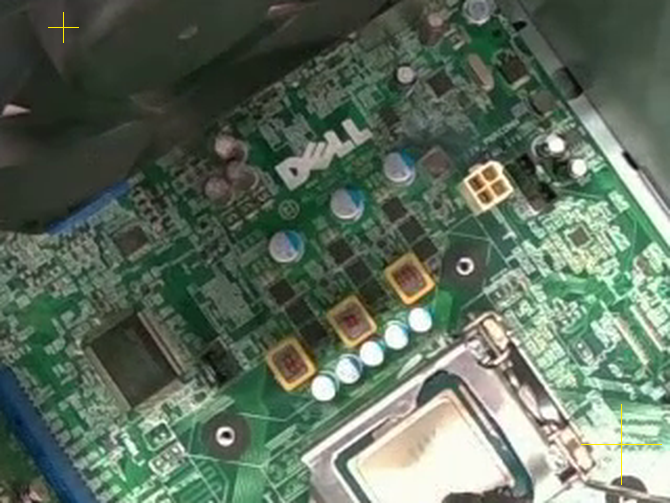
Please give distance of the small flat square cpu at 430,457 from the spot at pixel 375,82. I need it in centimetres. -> ~10.0 centimetres
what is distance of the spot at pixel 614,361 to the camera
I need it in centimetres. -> Maybe 22.0 centimetres.
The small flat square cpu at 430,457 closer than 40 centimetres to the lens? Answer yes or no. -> Yes.
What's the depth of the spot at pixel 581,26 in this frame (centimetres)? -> Around 20.6 centimetres.
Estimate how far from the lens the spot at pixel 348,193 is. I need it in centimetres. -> 21.8 centimetres.
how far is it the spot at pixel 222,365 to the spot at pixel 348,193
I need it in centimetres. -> That's roughly 5.5 centimetres.
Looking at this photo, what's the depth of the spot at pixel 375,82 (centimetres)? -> 22.5 centimetres from the camera.
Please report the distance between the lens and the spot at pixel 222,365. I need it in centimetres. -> Around 22.1 centimetres.
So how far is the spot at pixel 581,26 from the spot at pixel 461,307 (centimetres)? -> roughly 8.0 centimetres
